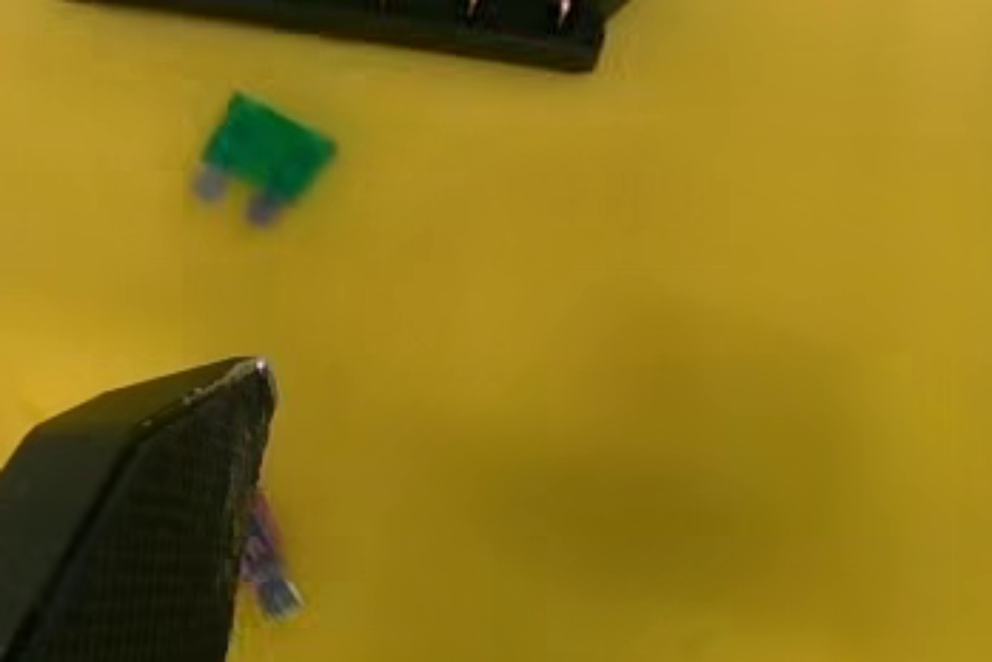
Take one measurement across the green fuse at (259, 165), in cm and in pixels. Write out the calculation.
Physical size: about 1.7 cm
Edges: (208, 140), (305, 188)
Apparent size = sqrt((305 - 208)^2 + (188 - 140)^2) = 108 px
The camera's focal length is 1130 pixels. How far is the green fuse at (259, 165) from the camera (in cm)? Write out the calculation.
Distance = focal length * physical size / apparent size = 1130 * 1.7 / 108 = 17.8 cm
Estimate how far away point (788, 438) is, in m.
0.173
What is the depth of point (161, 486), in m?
0.076
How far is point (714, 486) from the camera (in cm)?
16.8
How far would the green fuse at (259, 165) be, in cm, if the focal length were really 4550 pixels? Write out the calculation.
Distance = focal length * physical size / apparent size = 4550 * 1.7 / 108 = 71.6 cm
